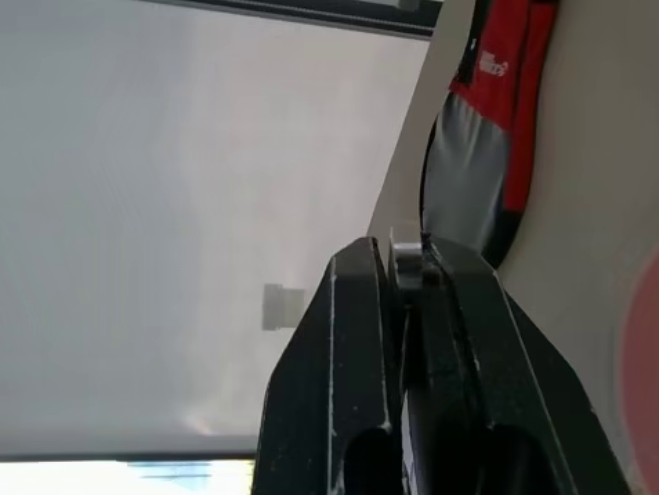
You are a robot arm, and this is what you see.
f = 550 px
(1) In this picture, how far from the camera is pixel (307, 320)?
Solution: 2.9 in
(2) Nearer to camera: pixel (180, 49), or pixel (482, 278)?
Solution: Pixel (482, 278)
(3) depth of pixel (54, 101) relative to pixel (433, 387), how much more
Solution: 32.4 in
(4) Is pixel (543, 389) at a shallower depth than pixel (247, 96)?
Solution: Yes
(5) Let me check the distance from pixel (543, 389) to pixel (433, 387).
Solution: 0.5 in
